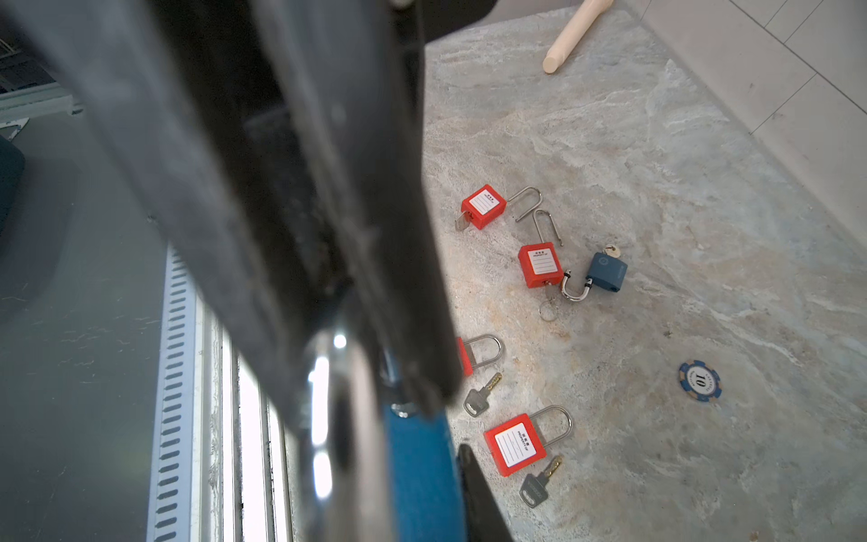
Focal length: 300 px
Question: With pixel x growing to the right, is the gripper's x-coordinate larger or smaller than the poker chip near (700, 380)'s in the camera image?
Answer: Smaller.

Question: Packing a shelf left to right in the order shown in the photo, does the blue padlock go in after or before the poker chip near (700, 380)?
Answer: Before.

